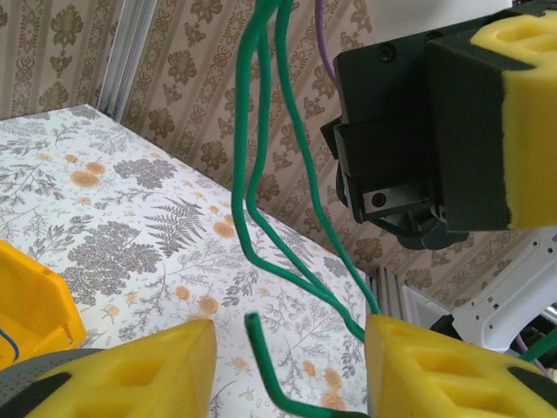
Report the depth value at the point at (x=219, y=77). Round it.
It's roughly 70 cm from the lens.
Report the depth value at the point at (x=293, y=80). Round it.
It's roughly 67 cm from the lens.
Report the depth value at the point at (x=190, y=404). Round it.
It's roughly 8 cm from the lens.
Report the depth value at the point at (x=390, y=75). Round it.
It's roughly 12 cm from the lens.
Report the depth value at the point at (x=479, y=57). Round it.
It's roughly 8 cm from the lens.
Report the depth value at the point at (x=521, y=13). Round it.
It's roughly 10 cm from the lens.
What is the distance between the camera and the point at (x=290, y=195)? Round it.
Looks like 78 cm.
